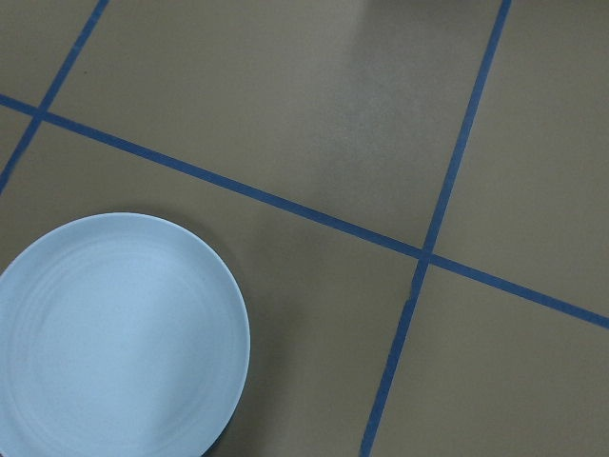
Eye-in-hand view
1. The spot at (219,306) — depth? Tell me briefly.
Around 39.2 cm.
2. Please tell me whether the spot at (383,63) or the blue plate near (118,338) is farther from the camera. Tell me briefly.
The spot at (383,63).
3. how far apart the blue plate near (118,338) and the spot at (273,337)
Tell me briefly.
Close to 13.7 cm.
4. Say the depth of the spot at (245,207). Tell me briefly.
I'd estimate 42.4 cm.
